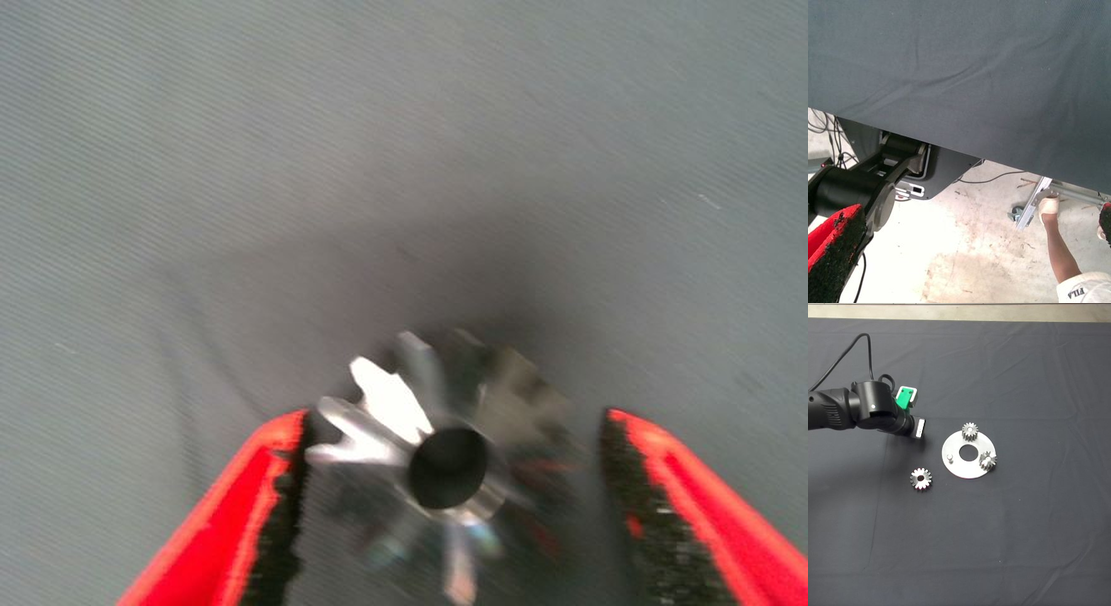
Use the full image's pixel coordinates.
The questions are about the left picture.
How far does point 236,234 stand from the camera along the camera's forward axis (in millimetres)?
103

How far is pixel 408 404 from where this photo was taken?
7.9cm

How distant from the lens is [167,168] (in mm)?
103

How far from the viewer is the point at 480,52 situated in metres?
0.102

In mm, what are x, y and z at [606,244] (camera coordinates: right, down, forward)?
(40, -13, 103)

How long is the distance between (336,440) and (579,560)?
5.8cm

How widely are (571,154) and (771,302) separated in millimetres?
52

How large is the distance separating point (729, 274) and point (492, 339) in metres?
0.051

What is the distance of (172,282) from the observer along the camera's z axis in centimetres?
10.4

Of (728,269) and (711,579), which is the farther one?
(728,269)

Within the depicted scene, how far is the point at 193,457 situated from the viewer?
105mm

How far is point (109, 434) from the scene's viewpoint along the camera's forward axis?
0.106 metres

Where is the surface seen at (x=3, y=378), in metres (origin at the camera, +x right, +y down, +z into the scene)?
(-0.089, 0.015, 0.106)

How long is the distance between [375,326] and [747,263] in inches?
3.10

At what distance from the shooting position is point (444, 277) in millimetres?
103

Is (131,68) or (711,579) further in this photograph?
(131,68)

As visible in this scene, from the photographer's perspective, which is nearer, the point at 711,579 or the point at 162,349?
the point at 711,579
